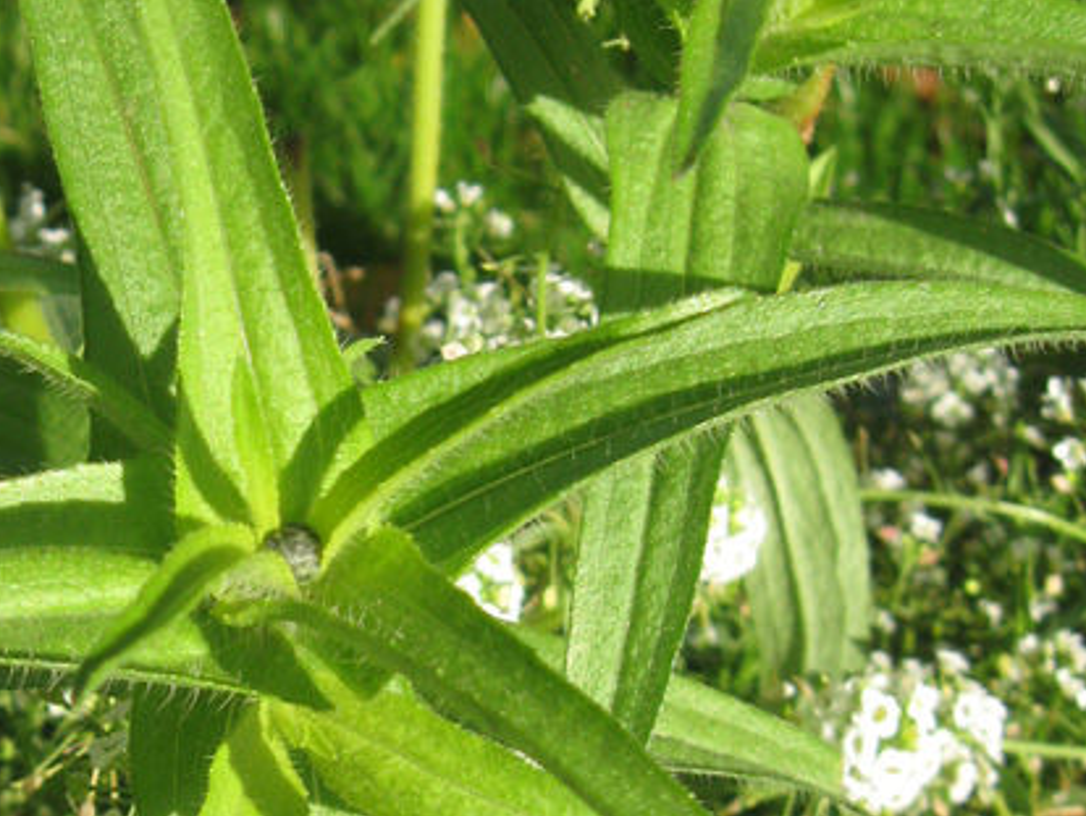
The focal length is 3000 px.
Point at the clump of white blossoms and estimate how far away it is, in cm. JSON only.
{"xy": [919, 735], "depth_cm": 36.9}
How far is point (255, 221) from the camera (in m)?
0.27
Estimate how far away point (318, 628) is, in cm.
25.6
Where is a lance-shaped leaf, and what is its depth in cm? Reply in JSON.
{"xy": [680, 481], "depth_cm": 28.7}
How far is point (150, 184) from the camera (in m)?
0.30
